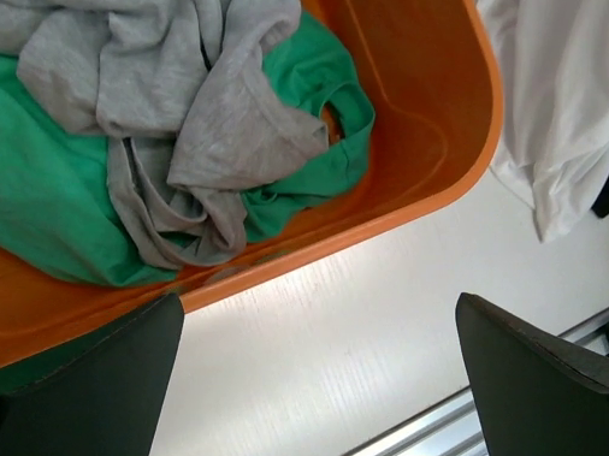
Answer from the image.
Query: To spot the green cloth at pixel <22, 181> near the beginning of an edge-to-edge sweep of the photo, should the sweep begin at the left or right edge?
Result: left
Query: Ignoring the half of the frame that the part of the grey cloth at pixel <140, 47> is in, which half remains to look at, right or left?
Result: right
